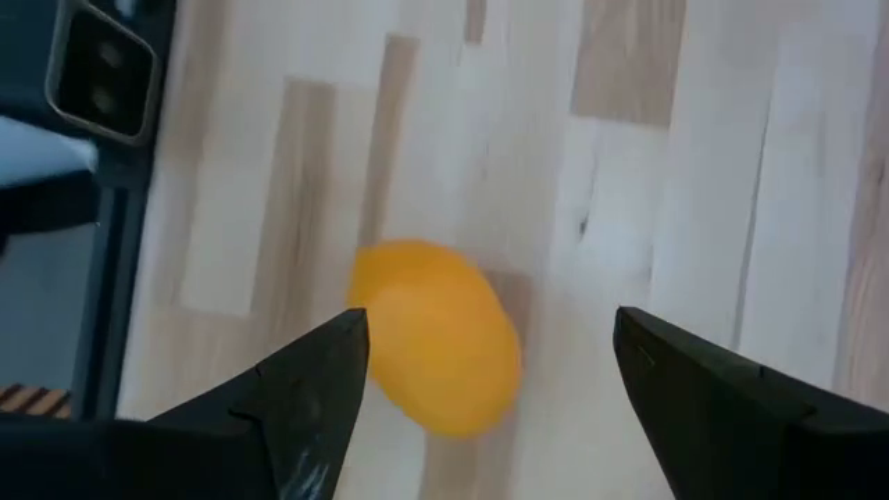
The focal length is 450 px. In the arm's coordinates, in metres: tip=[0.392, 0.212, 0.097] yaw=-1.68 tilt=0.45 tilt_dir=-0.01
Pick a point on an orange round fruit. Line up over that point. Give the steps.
Orange round fruit: at (438, 334)
Spot straight below the gripper: (487, 318)
Offset right in the image ~ -0.018 m
Offset up in the image ~ -0.005 m
Image right, in the arm's axes = (cos(yaw), sin(yaw)) = (cos(-1.68), sin(-1.68)) = (-0.109, -0.994)
Image up, in the arm's axes = (-sin(yaw), cos(yaw)) = (0.994, -0.109)
Move = offset right * image right + offset up * image up = -0.018 * (-0.109, -0.994) + (-0.005) * (0.994, -0.109) = (-0.003, 0.018) m
Target = tip + move = (0.392, 0.212) + (-0.003, 0.018) = (0.389, 0.230) m
Length of the move = sqrt((-0.003)**2 + 0.018**2) = 0.018 m
Lined up already (within 0.02 m)? 0.018 < 0.02, so yes
